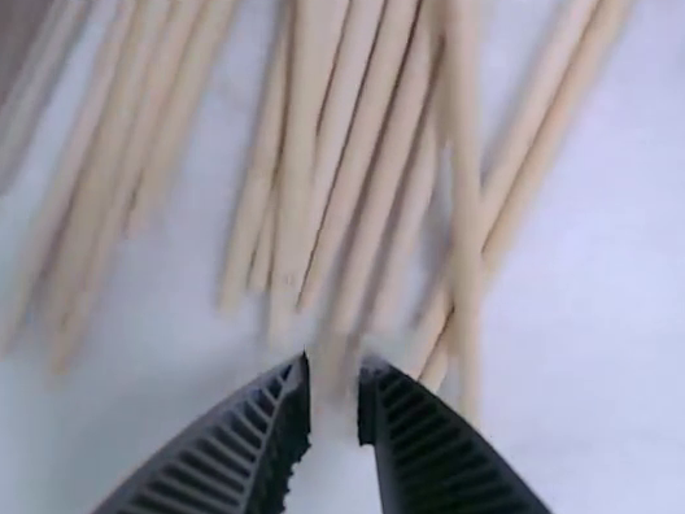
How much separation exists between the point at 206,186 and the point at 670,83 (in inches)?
3.92

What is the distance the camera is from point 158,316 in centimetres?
14.2

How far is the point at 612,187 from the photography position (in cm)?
13.3

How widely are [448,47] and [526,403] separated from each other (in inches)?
3.63

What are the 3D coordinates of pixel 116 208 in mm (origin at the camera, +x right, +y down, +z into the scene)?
(-50, -11, 129)

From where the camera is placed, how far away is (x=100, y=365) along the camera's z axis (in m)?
0.15

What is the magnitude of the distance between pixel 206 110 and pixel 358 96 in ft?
0.10

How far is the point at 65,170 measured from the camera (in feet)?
0.41

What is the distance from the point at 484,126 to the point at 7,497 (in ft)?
0.53

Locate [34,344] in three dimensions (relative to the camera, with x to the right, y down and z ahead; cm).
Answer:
(-7.5, 2.1, 14.3)

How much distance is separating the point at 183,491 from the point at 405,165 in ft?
0.26

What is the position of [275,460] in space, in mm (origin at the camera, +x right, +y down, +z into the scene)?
(-12, 36, 106)

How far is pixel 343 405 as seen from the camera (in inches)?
5.96

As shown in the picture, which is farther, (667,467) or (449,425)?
(667,467)

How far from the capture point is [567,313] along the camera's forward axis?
145 mm

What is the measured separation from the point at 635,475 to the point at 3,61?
0.608 ft

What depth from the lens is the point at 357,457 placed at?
0.520ft

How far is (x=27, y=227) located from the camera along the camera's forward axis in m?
0.13

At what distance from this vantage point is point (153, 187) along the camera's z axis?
12.8 cm
